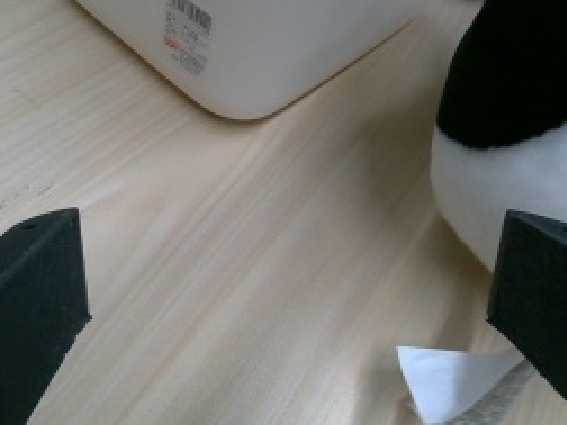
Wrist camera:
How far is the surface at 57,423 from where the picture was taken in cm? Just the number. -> 16.1
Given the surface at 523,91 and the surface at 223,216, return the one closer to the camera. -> surface at 523,91
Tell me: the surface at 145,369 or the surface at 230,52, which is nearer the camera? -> surface at 145,369
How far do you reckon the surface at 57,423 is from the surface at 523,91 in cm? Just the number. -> 19.3
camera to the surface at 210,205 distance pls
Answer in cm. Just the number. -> 22.8
